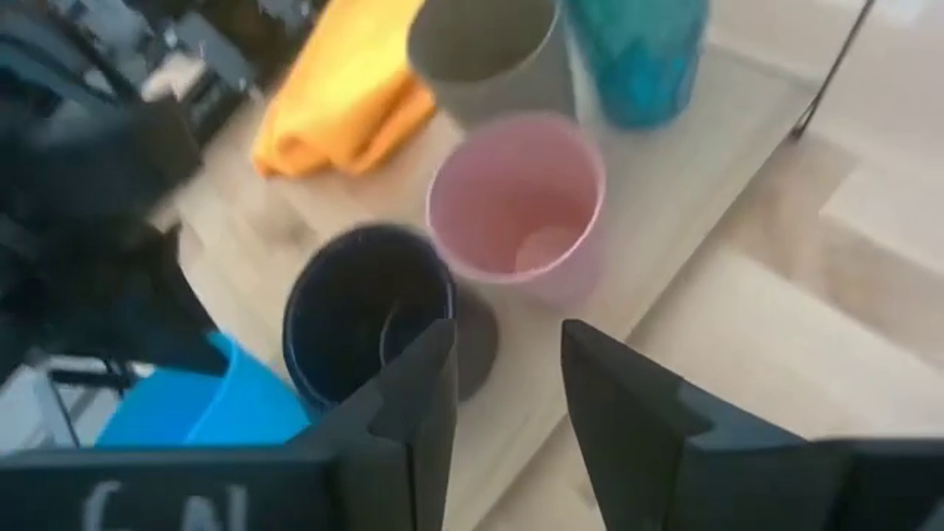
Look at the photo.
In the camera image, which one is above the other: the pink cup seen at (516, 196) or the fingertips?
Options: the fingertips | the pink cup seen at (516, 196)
the pink cup seen at (516, 196)
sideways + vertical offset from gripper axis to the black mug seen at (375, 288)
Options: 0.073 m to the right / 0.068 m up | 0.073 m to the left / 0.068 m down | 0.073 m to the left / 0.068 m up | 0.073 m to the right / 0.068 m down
0.073 m to the left / 0.068 m down
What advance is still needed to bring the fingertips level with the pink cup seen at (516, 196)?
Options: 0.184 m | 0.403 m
0.184 m
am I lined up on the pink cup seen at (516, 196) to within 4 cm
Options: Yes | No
Yes
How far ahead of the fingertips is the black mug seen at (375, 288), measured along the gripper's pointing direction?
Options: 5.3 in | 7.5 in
7.5 in
